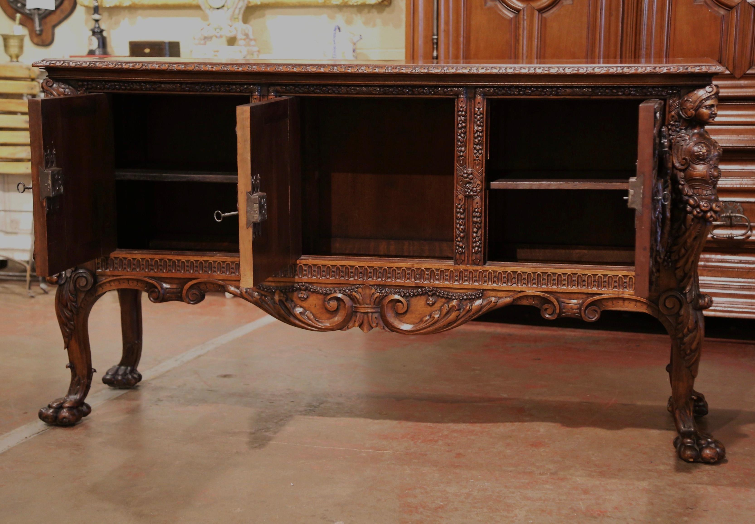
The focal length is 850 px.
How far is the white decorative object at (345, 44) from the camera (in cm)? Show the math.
Edge pixels: (338, 25), (339, 59)
Actual size ≈ 19.1 cm
Size in the image = √((339 - 338)² + (59 - 25)²) = 34 px
Distance = focal length × actual size / size in the image = 850 × 19.1 / 34 = 477.5 cm
